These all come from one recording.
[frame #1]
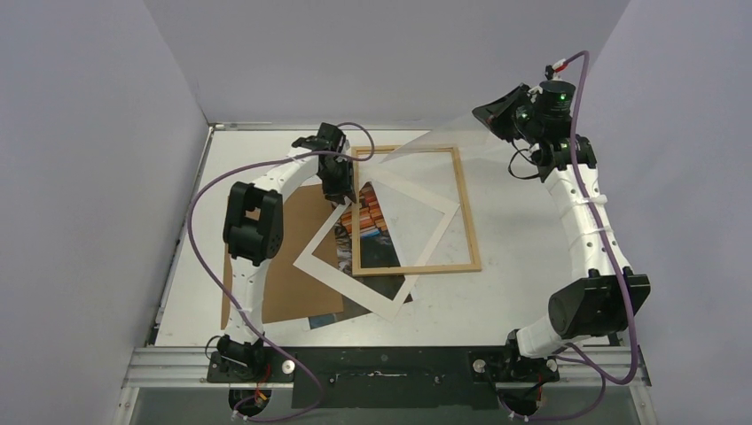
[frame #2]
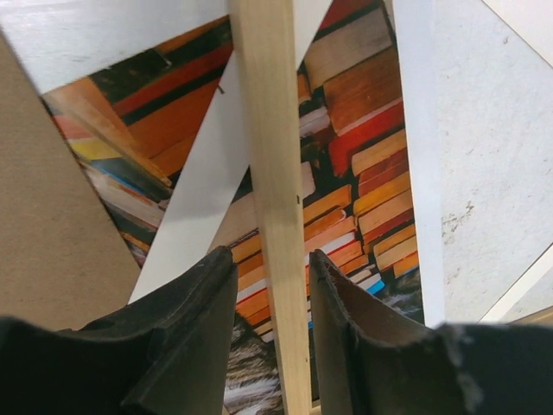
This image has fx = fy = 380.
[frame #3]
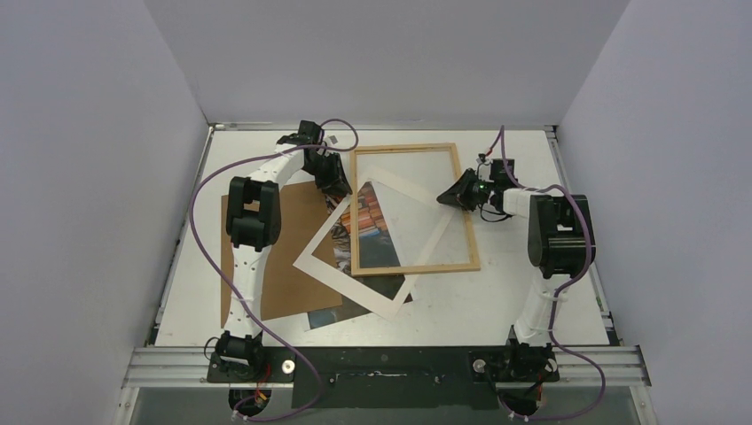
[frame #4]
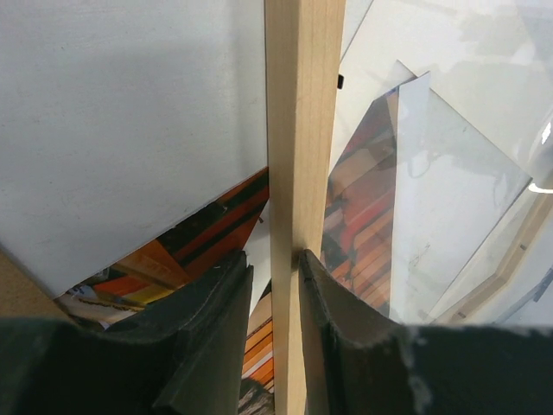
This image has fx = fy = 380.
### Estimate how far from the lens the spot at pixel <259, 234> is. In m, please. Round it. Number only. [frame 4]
0.15

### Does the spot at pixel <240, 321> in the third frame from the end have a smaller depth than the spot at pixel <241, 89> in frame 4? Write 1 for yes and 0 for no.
0

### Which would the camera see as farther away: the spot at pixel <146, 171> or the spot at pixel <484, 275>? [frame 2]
spot at pixel <484, 275>

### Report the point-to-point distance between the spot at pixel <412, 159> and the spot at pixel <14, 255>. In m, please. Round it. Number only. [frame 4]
0.17

